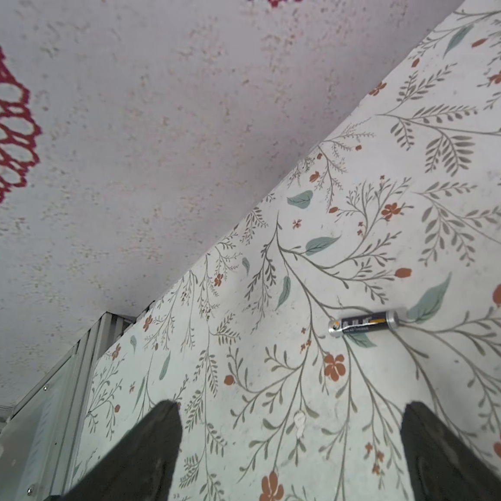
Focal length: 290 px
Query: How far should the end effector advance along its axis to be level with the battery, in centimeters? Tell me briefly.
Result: Approx. 7.0 cm.
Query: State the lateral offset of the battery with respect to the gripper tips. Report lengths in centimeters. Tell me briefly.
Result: 4.9 cm right or so.
